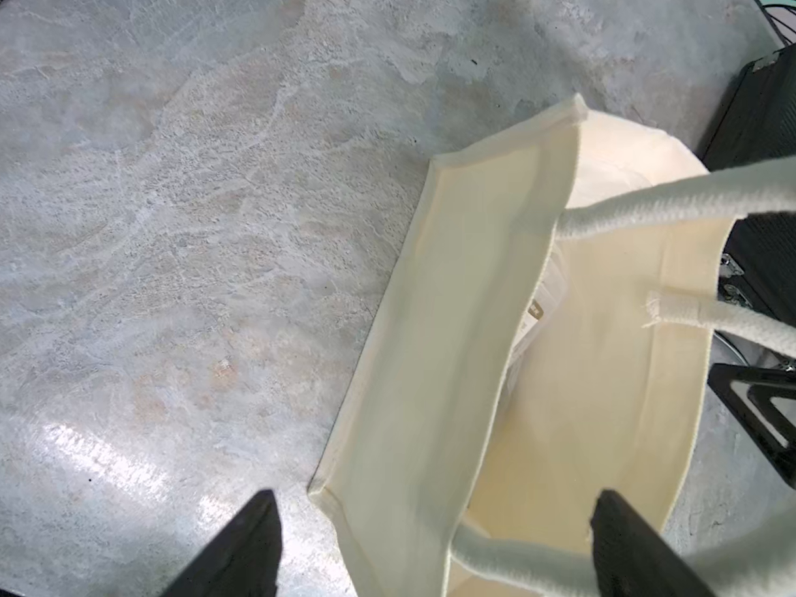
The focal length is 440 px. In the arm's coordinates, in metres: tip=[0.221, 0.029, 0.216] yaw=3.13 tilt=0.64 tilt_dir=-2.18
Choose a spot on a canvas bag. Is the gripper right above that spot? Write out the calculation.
Canvas bag: at (602, 415)
Spot straight below the gripper: (311, 350)
Gap right in the picture ≈ 0.151 m
Gap up in the picture ≈ -0.029 m
Picture right, in the arm's axes = (cos(yaw), sin(yaw)) = (cos(3.13), sin(3.13)) = (-1.000, 0.012)
Picture up, in the arm's axes = (-sin(yaw), cos(yaw)) = (-0.012, -1.000)
Move = gap right × picture right + gap up × picture up = 0.151 × (-1.000, 0.012) + (-0.029) × (-0.012, -1.000) = (-0.151, 0.031) m
Goal = tip + move = (0.221, 0.029) + (-0.151, 0.031) = (0.070, 0.060) m
Length of the move = √((-0.151)² + 0.031²) = 0.154 m
Lined up (within 0.02 m)? 0.154 ≥ 0.02, so no
